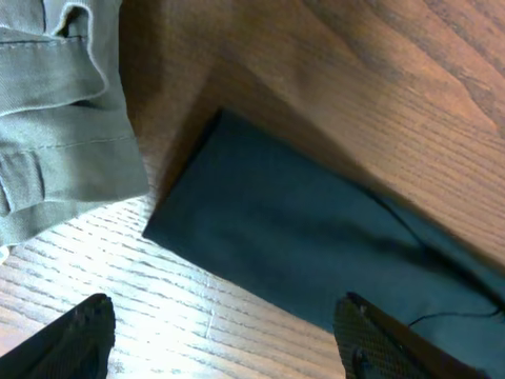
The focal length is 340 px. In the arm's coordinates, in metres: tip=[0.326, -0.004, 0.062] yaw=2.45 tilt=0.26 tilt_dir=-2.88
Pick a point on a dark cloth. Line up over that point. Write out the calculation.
Dark cloth: pixel (278, 225)
Where the gripper would land: (201, 222)
Gap right in the image ~ 0.039 m
Gap up in the image ~ -0.003 m
Image right, in the arm's axes = (cos(yaw), sin(yaw)) = (cos(2.45), sin(2.45)) = (-0.770, 0.638)
Image up, in the arm's axes = (-sin(yaw), cos(yaw)) = (-0.638, -0.770)
Move = gap right * image right + gap up * image up = 0.039 * (-0.770, 0.638) + (-0.003) * (-0.638, -0.770) = (-0.028, 0.027) m
New position = tip + move = (0.326, -0.004) + (-0.028, 0.027) = (0.298, 0.023) m
Distance to move = sqrt((-0.028)**2 + 0.027**2) = 0.039 m
Lined up before moving (within 0.02 m)? 0.039 >= 0.02, so no
